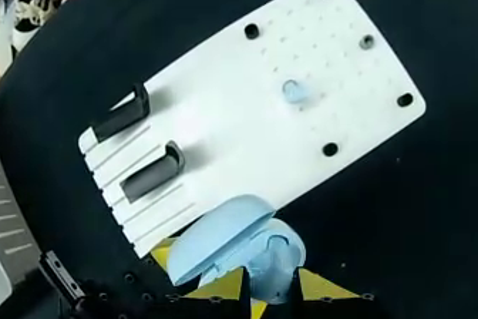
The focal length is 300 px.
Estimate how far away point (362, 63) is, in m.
0.244
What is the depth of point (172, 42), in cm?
25.8
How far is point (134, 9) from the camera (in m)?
0.260
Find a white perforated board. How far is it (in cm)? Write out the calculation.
Pixel: (245, 140)
Endpoints: (198, 46), (294, 196)
Span in pixels = √((294 - 198)² + (196 - 46)²) = 178 px
Physical span ≈ 15.6 cm
Depth = focal length · physical span / span in pixels = 300 · 15.6 / 178 = 26.3 cm
